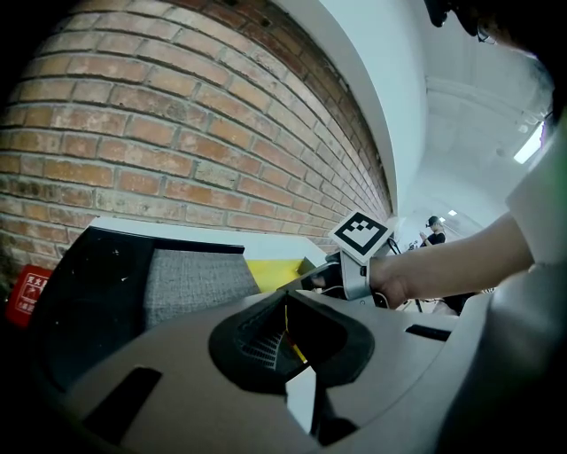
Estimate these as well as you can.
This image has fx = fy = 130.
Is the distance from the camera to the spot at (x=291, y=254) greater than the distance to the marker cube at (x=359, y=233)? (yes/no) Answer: Yes
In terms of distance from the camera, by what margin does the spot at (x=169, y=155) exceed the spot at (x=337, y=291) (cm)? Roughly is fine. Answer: 7
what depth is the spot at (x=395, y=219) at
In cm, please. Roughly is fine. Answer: 216
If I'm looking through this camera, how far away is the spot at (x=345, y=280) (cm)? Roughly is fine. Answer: 13
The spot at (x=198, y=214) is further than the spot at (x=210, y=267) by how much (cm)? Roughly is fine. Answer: 16
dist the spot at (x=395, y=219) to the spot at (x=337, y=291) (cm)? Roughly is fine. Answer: 291
